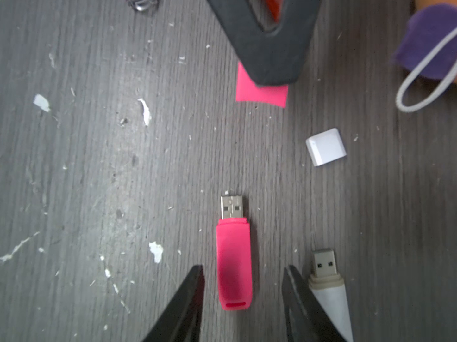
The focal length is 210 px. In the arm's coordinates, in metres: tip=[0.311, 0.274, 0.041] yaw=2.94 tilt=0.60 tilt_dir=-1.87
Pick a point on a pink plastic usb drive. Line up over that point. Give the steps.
Pink plastic usb drive: pixel (234, 259)
Where the gripper would land: (246, 262)
Error right in the picture ≈ -0.006 m
Error up in the picture ≈ 0.002 m
Picture right, in the arm's axes = (cos(yaw), sin(yaw)) = (cos(2.94), sin(2.94)) = (-0.980, 0.200)
Picture up, in the arm's axes = (-sin(yaw), cos(yaw)) = (-0.200, -0.980)
Move = error right * picture right + error up * picture up = -0.006 * (-0.980, 0.200) + 0.002 * (-0.200, -0.980) = (0.005, -0.003) m
Goal = tip + move = (0.311, 0.274) + (0.005, -0.003) = (0.316, 0.271) m
Distance to move = sqrt(0.005^2 + (-0.003)^2) = 0.006 m
Lined up before moving (within 0.02 m)? 0.006 < 0.02, so yes
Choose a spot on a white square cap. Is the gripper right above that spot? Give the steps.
White square cap: pixel (326, 147)
Where the gripper would land: (246, 262)
Error right in the picture ≈ 0.044 m
Error up in the picture ≈ 0.057 m
Picture right, in the arm's axes = (cos(yaw), sin(yaw)) = (cos(2.94), sin(2.94)) = (-0.980, 0.200)
Picture up, in the arm's axes = (-sin(yaw), cos(yaw)) = (-0.200, -0.980)
Move = error right * picture right + error up * picture up = 0.044 * (-0.980, 0.200) + 0.057 * (-0.200, -0.980) = (-0.055, -0.047) m
Goal = tip + move = (0.311, 0.274) + (-0.055, -0.047) = (0.256, 0.227) m
Distance to move = sqrt((-0.055)^2 + (-0.047)^2) = 0.072 m
Lined up (within 0.02 m)? 0.072 >= 0.02, so no
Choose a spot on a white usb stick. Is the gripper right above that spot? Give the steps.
White usb stick: pixel (326, 278)
Where the gripper would land: (246, 262)
Error right in the picture ≈ 0.044 m
Error up in the picture ≈ -0.009 m
Picture right, in the arm's axes = (cos(yaw), sin(yaw)) = (cos(2.94), sin(2.94)) = (-0.980, 0.200)
Picture up, in the arm's axes = (-sin(yaw), cos(yaw)) = (-0.200, -0.980)
Move = error right * picture right + error up * picture up = 0.044 * (-0.980, 0.200) + (-0.009) * (-0.200, -0.980) = (-0.041, 0.018) m
Goal = tip + move = (0.311, 0.274) + (-0.041, 0.018) = (0.270, 0.292) m
Distance to move = sqrt((-0.041)^2 + 0.018^2) = 0.045 m
Lined up (within 0.02 m)? 0.045 >= 0.02, so no
